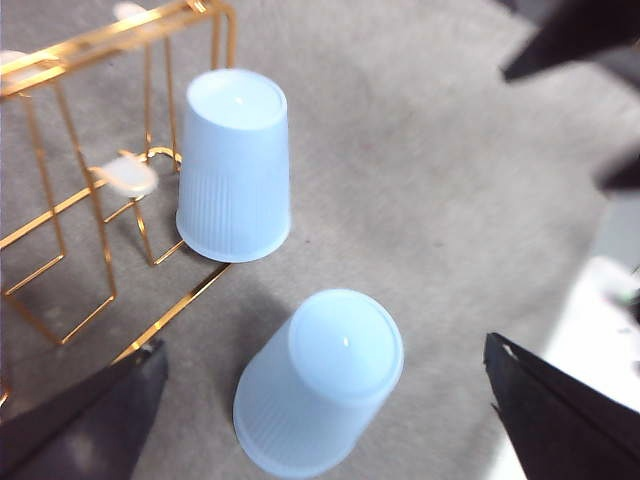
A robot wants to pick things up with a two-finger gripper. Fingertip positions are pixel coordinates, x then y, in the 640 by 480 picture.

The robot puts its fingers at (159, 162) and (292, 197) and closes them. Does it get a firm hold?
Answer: No

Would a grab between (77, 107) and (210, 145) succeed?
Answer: No

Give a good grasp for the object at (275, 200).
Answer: [[164, 138], [302, 163]]

